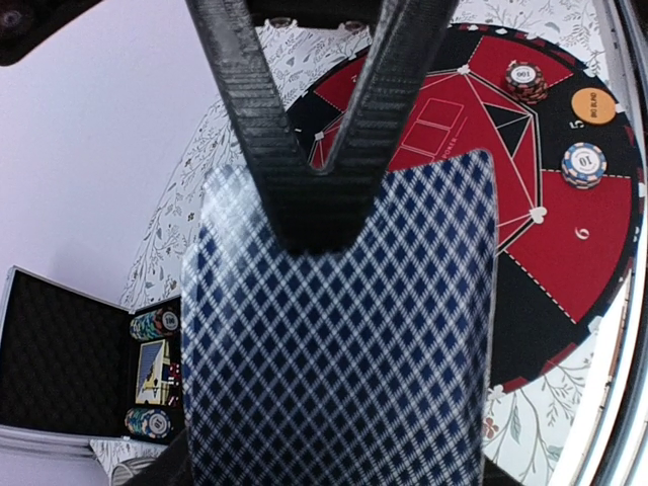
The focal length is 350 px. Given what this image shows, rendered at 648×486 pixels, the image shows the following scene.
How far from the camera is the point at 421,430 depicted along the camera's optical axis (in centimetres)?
5.2

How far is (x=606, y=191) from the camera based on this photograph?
0.228 metres

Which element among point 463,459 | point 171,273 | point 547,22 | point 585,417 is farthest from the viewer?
point 171,273

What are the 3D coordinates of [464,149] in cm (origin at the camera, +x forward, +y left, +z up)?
(32.2, -14.5, 9.1)

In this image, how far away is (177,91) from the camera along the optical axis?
619 millimetres

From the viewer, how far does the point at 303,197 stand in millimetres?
61

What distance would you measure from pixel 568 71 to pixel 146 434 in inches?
26.74

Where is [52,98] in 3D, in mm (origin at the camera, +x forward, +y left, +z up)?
(430, 457, 238)

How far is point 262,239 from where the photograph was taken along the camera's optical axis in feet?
0.212

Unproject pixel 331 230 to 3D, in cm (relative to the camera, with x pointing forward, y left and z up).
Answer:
(6.3, -0.2, 0.2)

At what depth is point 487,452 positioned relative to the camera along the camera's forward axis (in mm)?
211

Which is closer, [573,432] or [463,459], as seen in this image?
[463,459]

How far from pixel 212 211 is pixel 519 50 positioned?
425 millimetres

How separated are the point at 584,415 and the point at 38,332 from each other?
1.893 ft

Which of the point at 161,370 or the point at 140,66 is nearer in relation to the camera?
the point at 161,370

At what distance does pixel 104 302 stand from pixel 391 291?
0.513m

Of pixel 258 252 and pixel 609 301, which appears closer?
pixel 258 252

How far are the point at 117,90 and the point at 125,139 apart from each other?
94mm

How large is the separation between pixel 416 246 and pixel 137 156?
656 millimetres

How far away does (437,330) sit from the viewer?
5.6 centimetres

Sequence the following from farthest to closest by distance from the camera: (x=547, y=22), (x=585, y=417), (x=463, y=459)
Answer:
(x=547, y=22) → (x=585, y=417) → (x=463, y=459)

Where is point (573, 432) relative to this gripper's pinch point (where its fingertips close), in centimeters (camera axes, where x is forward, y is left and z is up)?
(8.8, -18.8, -9.3)

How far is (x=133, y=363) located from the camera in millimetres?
436

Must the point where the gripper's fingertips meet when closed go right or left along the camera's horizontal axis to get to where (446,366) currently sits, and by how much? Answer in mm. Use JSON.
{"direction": "right", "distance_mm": 21}

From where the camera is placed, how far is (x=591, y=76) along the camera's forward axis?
0.865 ft

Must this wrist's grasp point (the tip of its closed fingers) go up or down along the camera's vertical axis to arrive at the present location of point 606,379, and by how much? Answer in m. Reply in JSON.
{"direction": "down", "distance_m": 0.054}

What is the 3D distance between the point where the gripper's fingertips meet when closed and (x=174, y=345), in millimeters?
394
